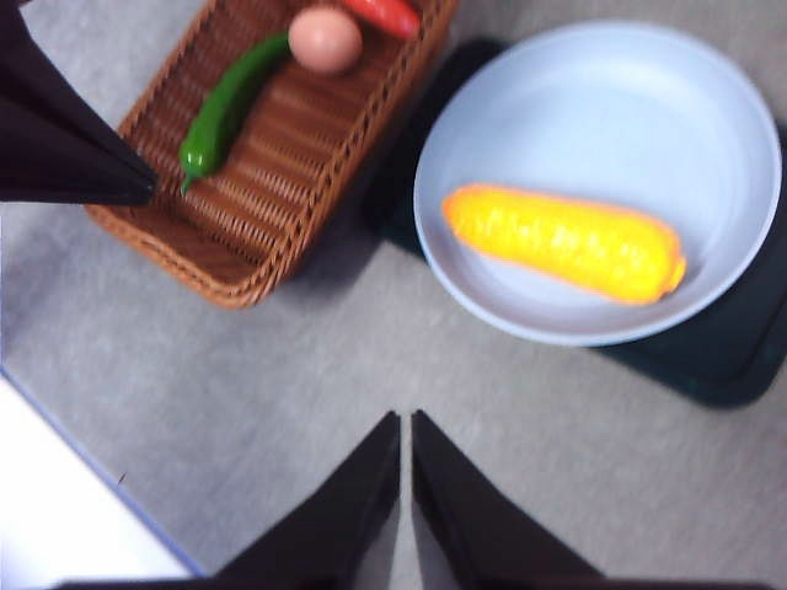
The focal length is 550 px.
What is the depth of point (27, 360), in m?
0.460
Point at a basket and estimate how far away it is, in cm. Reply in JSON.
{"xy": [230, 239], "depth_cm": 41.8}
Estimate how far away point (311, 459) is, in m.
0.353
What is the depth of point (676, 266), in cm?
28.3
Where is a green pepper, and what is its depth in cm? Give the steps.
Location: (214, 128)
Opposite edges: (181, 188), (269, 37)
Size in the image = √((269 - 181)² + (188 - 37)²) = 175 px
Actual size ≈ 13.7 cm
Depth = focal length · actual size / size in the image = 550 · 13.7 / 175 = 43.1 cm
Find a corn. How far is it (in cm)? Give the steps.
Location: (619, 252)
Opposite edges: (452, 193), (683, 276)
Size in the image = √((683 - 452)² + (276 - 193)²) = 245 px
Actual size ≈ 13.6 cm
Depth = focal length · actual size / size in the image = 550 · 13.6 / 245 = 30.5 cm
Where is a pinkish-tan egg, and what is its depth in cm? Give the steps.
Location: (326, 43)
Opposite edges: (289, 40), (362, 40)
Size in the image = 362 - 289 = 73 px
Actual size ≈ 5.3 cm
Depth = focal length · actual size / size in the image = 550 · 5.3 / 73 = 39.9 cm
